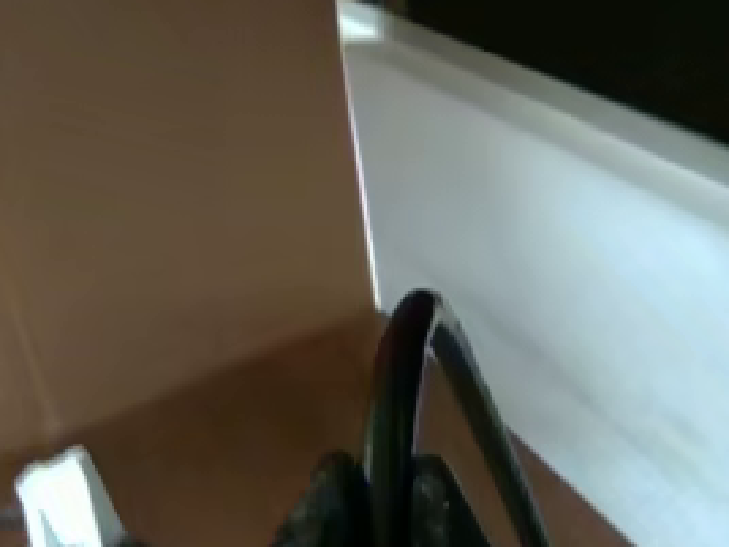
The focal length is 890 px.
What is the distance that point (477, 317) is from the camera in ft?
3.100

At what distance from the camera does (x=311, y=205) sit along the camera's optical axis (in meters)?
1.065

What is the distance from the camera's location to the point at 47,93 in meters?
0.857

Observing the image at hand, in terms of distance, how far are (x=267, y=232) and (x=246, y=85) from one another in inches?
7.16

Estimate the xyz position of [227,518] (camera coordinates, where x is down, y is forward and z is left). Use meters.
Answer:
(0.238, 0.896, 0.134)

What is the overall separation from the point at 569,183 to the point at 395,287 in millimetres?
425

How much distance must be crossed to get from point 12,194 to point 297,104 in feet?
1.043

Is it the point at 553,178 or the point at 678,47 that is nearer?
the point at 553,178

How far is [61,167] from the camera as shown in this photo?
89.3cm

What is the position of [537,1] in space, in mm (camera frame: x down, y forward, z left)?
(-361, 1138, -230)

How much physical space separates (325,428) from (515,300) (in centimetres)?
27.0

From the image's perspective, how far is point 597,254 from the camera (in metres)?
0.718

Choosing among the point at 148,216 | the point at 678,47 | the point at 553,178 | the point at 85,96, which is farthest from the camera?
the point at 678,47

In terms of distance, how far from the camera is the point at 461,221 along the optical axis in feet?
2.963

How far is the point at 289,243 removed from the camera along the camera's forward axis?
3.515 feet

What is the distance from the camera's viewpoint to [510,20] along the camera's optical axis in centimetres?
112.8

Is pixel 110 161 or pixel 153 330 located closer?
pixel 110 161

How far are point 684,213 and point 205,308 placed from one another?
60.3cm

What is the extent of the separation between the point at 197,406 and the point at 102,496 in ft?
2.565

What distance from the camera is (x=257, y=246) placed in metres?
1.050

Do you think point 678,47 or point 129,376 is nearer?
point 129,376

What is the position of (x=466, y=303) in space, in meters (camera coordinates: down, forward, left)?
(0.031, 0.954, -0.110)

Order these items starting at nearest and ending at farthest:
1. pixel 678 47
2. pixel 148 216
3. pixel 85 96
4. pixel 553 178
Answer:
pixel 553 178, pixel 85 96, pixel 148 216, pixel 678 47
